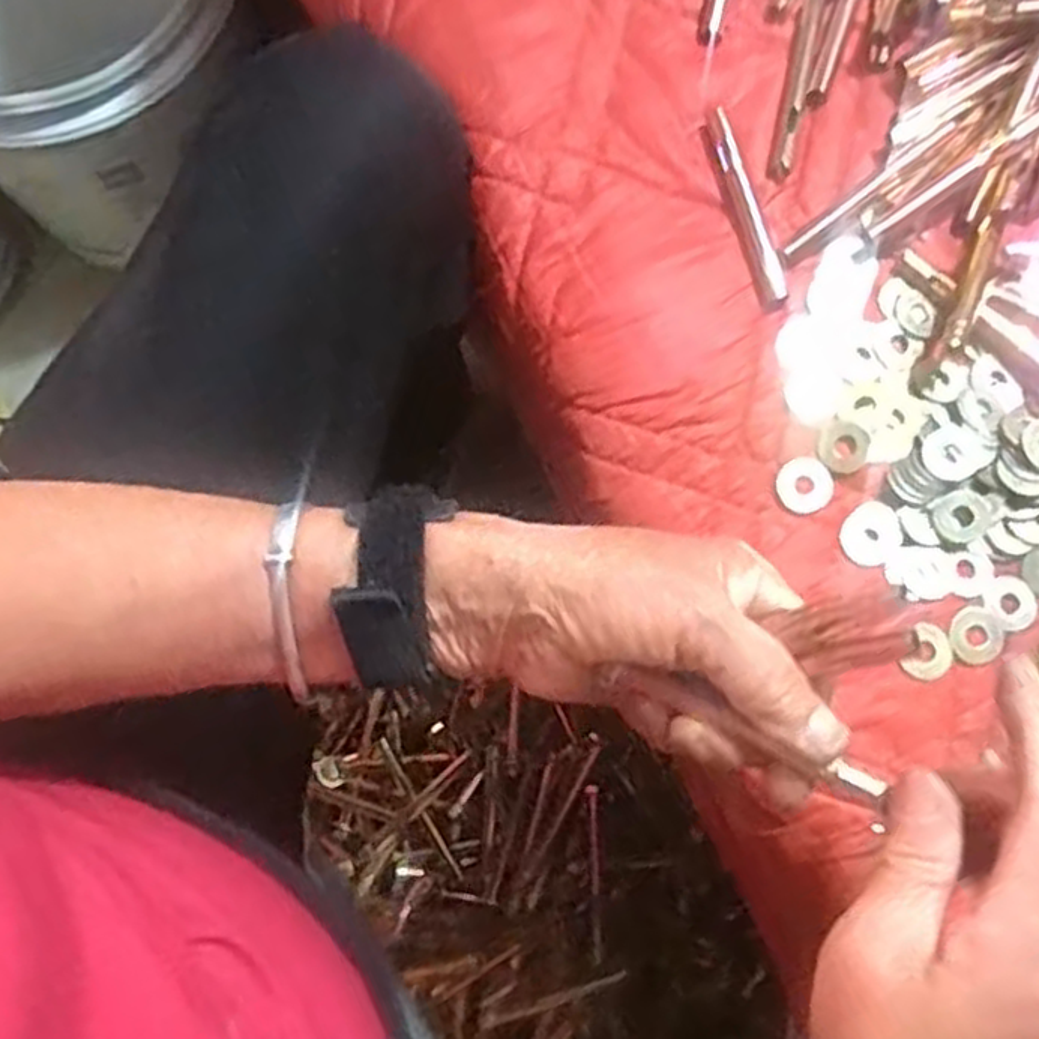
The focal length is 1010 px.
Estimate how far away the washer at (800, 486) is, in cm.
41.0
